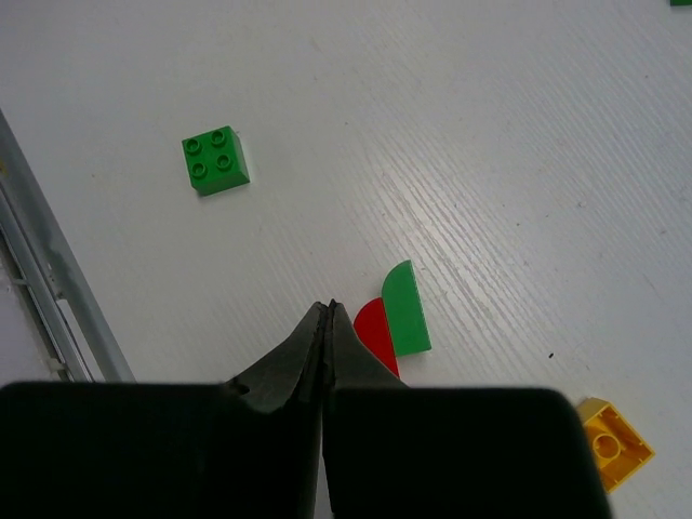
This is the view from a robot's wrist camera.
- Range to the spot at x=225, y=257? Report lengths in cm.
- roughly 26.5 cm
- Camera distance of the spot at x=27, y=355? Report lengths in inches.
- roughly 10.2 in
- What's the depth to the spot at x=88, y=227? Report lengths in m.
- roughly 0.278 m
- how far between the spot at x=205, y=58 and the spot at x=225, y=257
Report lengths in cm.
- roughly 14.1 cm
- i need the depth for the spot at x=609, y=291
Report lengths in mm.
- roughly 240 mm
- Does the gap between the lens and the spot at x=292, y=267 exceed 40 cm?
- no
